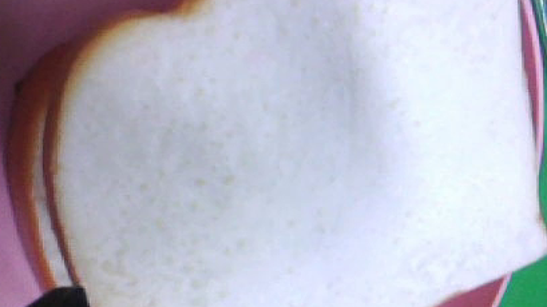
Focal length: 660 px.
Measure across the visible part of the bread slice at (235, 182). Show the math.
True size ~ 13.0 cm
Edge pixels: (63, 248), (523, 73)
Size in pixels = sqrt((523 - 63)**2 + (248 - 73)**2) = 492 px
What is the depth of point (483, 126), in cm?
18.3
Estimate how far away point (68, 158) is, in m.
0.141
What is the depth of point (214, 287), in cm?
15.4
